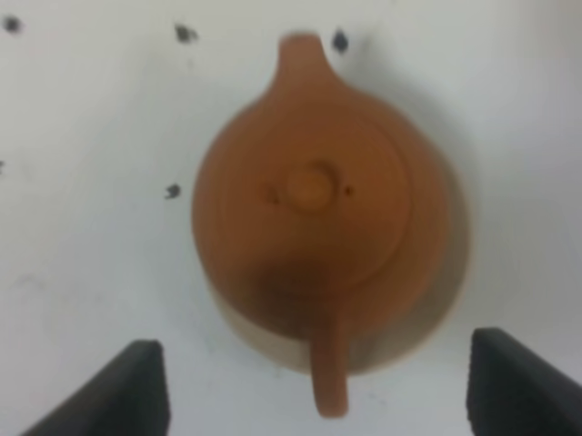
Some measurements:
nearest to the jaws — the pale beige disc or the brown teapot? Answer: The brown teapot.
